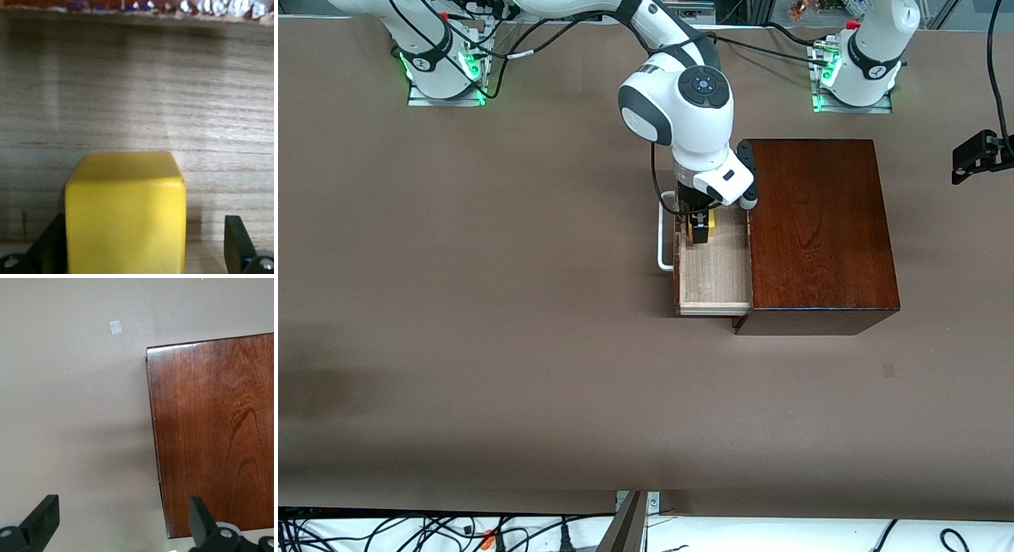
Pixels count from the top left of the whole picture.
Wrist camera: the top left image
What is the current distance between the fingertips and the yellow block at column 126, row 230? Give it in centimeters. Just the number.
4.1

